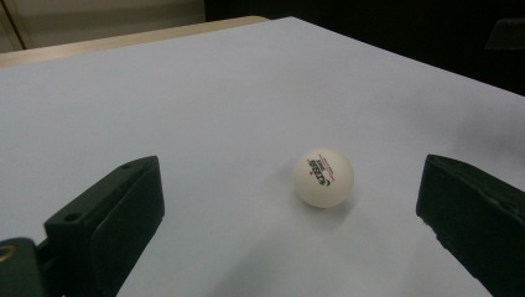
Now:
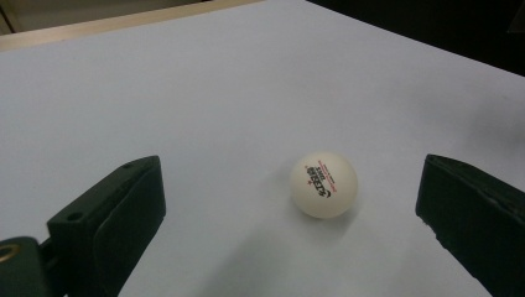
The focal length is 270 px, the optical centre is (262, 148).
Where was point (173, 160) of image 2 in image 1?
[185, 158]
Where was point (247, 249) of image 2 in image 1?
[254, 235]
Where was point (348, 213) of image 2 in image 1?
[346, 203]
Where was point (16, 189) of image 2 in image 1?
[44, 180]
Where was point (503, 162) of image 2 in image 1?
[489, 165]
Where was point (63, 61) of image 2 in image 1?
[83, 71]
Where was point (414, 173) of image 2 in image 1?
[407, 173]
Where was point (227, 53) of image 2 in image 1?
[233, 67]
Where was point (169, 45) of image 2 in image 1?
[179, 58]
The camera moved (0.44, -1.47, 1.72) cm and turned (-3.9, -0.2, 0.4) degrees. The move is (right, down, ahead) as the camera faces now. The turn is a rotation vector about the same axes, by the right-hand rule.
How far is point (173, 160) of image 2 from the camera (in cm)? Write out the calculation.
Same point in image 1: (185, 158)
Lens distortion: small
Without the rotation = (185, 158) rotated by (3.9, 0.2, -0.4) degrees = (186, 140)
Shift in y = 140 − 160 = -20 px
Pixels from centre = 140 − 148 = -8 px
Depth = (focal length × move down − pixels from centre × move ahead) ÷ shift = (270 × (-1.47) − (-8) × 1.72) ÷ (-20) = (-396.9 − (-13.76)) ÷ (-20) = -383.14 ÷ (-20) = 19.2 cm
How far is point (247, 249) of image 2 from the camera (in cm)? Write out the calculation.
Same point in image 1: (254, 235)
Lens distortion: small
Without the rotation = (254, 235) rotated by (3.9, 0.2, -0.4) degrees = (256, 215)
Shift in y = 215 − 249 = -34 px
Pixels from centre = 215 − 148 = 67 px
Depth = (focal length × move down − pixels from centre × move ahead) ÷ shift = (270 × (-1.47) − 67 × 1.72) ÷ (-34) = (-396.9 − 115.24) ÷ (-34) = -512.14 ÷ (-34) = 15.1 cm
